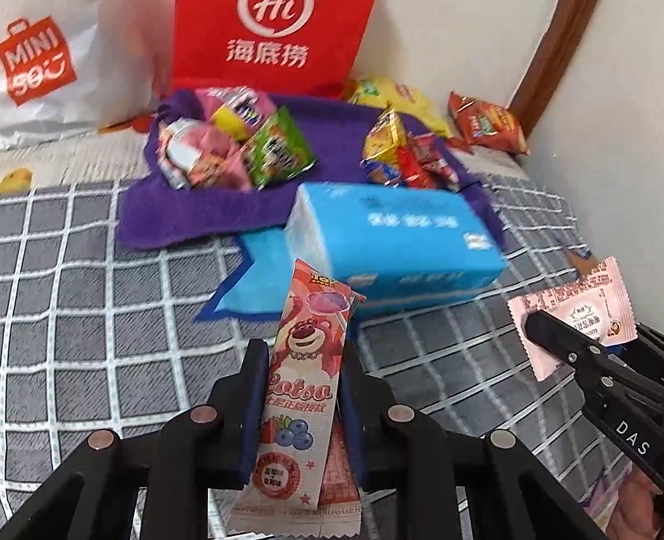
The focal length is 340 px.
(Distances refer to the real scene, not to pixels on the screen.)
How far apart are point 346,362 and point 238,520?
2.36 inches

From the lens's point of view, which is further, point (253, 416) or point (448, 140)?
point (448, 140)

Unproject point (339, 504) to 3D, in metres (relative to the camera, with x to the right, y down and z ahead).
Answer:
(0.004, 0.066, 0.080)

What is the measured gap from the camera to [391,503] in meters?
0.16

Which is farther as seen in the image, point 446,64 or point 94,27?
point 446,64

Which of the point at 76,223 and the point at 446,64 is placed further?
the point at 446,64

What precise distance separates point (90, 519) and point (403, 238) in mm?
219

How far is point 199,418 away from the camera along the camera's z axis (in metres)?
0.07

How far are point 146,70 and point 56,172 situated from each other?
16.3cm

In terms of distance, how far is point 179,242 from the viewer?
9.36 inches

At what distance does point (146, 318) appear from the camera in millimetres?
195

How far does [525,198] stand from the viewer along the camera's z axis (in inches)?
18.21

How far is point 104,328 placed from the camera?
182mm

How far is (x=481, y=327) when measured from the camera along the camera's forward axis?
0.897 feet

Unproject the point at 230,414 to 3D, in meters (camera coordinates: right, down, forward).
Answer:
(-0.024, 0.036, 0.076)

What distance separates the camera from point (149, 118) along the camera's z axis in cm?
34.4

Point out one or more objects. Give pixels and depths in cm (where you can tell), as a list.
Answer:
- purple towel (173, 217): 21.7 cm
- blue rectangular tissue pack (395, 239): 22.2 cm
- grey checked bedspread (30, 300): 16.9 cm
- strawberry bear (307, 365): 10.4 cm
- orange logo (30, 38)

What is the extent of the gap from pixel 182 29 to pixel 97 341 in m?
0.33
